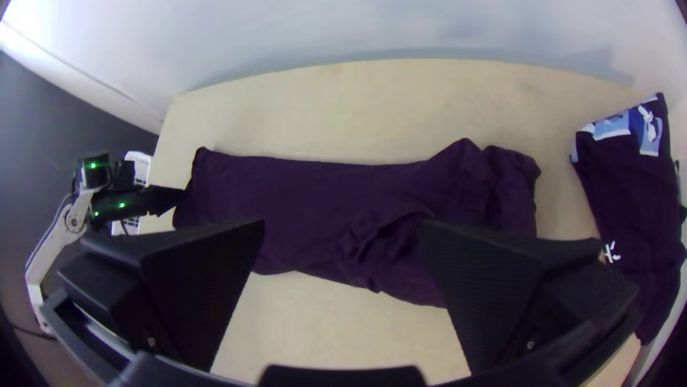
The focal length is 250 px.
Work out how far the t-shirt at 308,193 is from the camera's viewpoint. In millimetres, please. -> 319
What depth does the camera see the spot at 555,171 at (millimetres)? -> 211
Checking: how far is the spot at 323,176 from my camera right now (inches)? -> 12.6
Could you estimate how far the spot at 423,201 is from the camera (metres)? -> 0.233
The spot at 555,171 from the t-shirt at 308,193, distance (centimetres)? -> 31.8
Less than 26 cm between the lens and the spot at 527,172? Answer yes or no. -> Yes.
